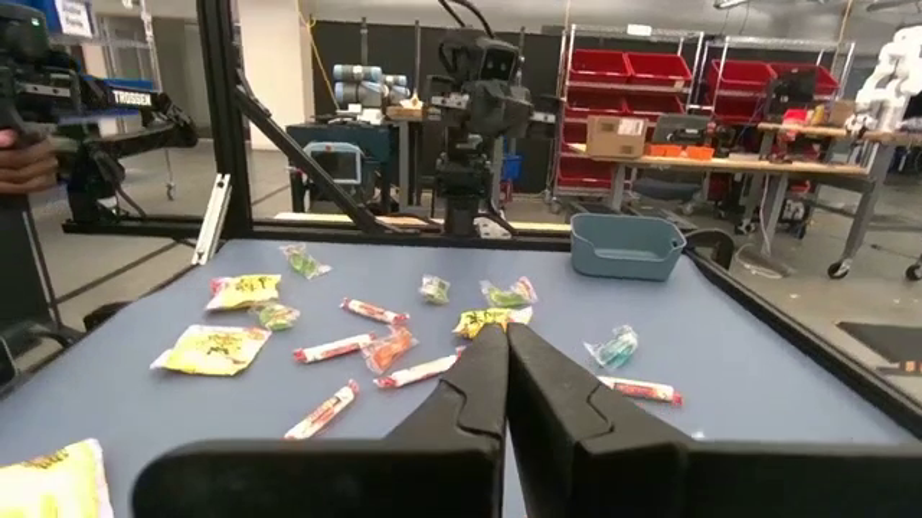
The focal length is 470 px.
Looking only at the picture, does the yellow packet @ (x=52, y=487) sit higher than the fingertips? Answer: Nope.
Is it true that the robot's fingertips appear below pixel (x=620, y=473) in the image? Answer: Nope.
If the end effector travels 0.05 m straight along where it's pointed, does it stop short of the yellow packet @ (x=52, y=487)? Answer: yep
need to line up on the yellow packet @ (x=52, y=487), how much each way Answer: 0.245 m left and 0.158 m down, roughly.
